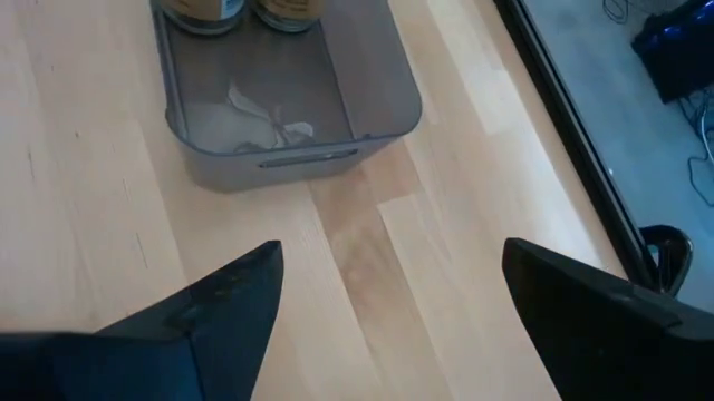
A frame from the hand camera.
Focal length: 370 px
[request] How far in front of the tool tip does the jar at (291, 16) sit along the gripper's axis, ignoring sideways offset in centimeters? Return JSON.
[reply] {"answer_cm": 20.4}
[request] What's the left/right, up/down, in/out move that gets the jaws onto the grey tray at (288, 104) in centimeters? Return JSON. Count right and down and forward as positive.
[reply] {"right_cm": -6.2, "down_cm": -2.7, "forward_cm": 18.7}
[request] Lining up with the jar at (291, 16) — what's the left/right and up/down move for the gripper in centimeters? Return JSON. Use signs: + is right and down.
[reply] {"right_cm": -5.8, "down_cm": -8.9}
